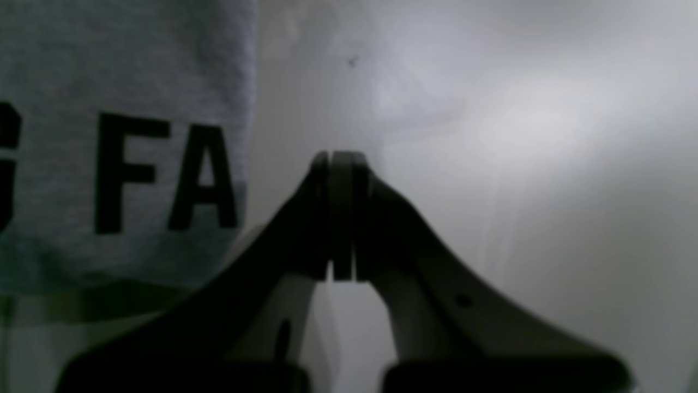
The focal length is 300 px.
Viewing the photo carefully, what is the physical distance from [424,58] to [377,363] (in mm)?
166

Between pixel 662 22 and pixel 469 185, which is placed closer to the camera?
pixel 469 185

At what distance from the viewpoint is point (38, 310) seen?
4.70 inches

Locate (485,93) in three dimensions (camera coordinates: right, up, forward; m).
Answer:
(0.080, 0.062, 0.178)

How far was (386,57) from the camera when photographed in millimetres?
160

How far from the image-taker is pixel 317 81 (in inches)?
5.89

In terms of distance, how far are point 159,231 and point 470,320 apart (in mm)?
97

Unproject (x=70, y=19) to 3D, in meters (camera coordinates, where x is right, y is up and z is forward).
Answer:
(-0.087, 0.055, 0.091)

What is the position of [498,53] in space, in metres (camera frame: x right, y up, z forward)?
(0.090, 0.087, 0.181)

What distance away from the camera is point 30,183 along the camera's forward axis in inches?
3.27

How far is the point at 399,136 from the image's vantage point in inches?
6.38

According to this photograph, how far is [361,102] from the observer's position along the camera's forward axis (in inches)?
6.15

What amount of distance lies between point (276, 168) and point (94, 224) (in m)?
0.072

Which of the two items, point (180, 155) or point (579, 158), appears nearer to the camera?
point (180, 155)

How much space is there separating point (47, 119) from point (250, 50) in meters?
0.069

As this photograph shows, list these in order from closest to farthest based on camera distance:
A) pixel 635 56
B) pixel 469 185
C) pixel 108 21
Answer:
pixel 108 21
pixel 469 185
pixel 635 56

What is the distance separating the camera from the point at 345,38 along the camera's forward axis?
15.4 cm

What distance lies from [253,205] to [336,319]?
0.069m

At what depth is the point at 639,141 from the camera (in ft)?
0.702

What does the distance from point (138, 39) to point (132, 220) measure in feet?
0.200

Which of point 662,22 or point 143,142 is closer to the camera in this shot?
point 143,142

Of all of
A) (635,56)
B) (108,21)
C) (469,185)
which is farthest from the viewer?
(635,56)

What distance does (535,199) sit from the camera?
0.608 ft
